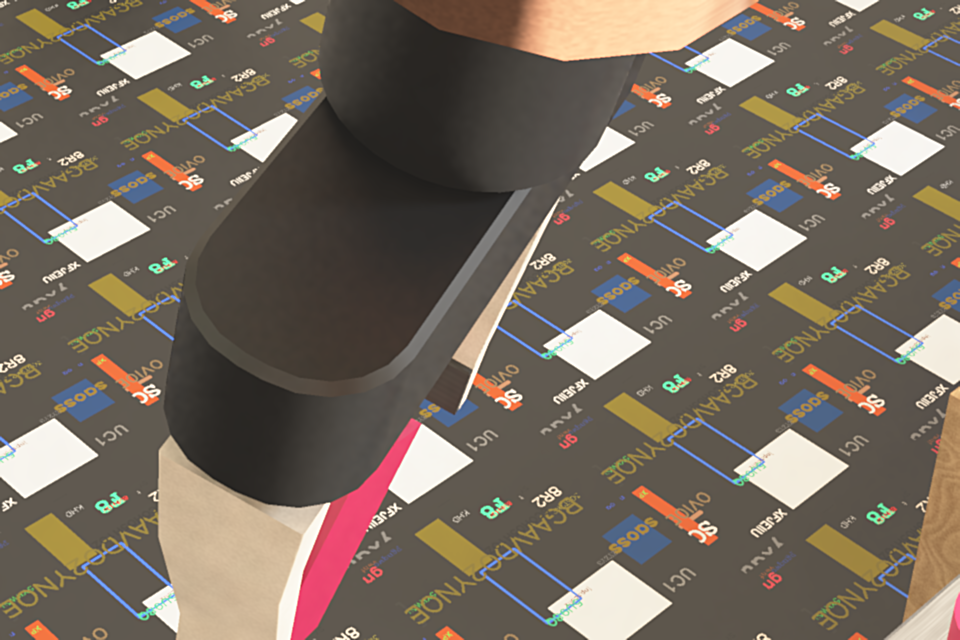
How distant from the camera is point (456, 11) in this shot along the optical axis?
290mm

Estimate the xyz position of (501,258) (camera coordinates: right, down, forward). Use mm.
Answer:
(4, -11, 364)

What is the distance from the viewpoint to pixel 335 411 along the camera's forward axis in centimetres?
32.2

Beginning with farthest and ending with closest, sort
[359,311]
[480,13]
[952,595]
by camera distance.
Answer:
[952,595] > [359,311] > [480,13]

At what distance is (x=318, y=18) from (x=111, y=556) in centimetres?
100.4

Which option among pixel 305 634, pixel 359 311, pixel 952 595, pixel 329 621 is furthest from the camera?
pixel 329 621

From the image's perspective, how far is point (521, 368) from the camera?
216.8 cm

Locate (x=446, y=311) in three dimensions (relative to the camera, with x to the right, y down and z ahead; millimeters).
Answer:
(-6, -1, 333)

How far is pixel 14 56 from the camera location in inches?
103.93

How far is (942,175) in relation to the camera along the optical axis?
8.032 feet

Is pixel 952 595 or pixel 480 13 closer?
pixel 480 13

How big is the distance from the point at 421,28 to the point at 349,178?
0.117 feet

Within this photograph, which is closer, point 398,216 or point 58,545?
point 398,216

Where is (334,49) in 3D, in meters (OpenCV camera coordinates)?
(-0.025, -0.046, 0.341)

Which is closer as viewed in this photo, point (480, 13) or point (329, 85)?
point (480, 13)

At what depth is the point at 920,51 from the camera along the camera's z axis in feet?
8.741

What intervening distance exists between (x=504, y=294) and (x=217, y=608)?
0.362ft

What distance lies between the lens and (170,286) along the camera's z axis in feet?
7.456

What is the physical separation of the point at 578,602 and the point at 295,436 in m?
1.606

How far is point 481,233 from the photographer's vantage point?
1.123 ft

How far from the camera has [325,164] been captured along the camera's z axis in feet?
1.128

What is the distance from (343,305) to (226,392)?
0.077 ft

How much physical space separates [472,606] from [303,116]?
1584 mm
